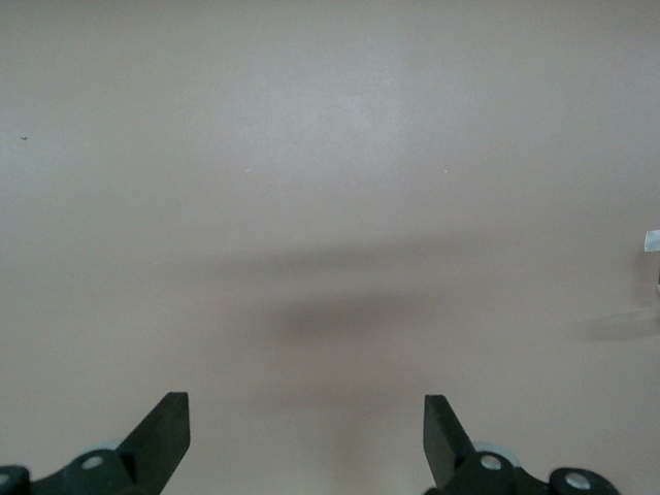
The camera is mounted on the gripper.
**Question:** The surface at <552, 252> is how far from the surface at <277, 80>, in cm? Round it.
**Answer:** 45 cm

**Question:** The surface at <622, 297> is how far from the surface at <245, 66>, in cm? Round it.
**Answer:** 62 cm

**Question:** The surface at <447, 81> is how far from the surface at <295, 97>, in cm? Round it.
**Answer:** 20 cm

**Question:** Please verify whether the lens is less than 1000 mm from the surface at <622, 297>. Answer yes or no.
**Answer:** yes

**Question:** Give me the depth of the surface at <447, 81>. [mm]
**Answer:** 519 mm

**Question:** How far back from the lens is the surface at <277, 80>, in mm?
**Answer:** 520 mm

